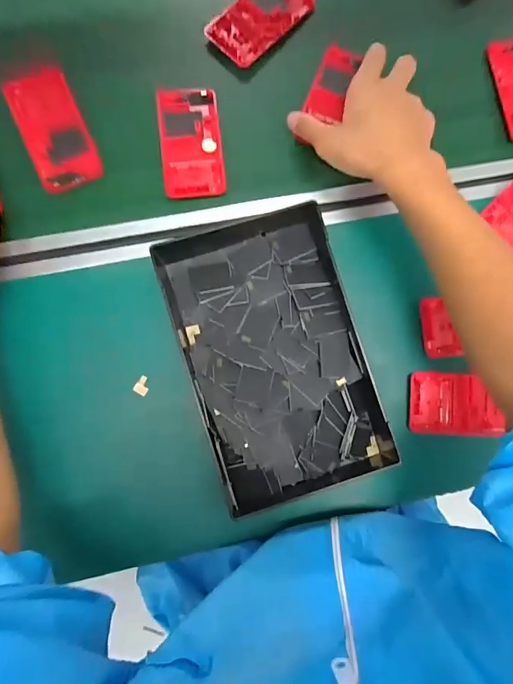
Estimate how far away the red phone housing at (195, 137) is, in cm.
44.0
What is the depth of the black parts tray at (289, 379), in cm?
40.6
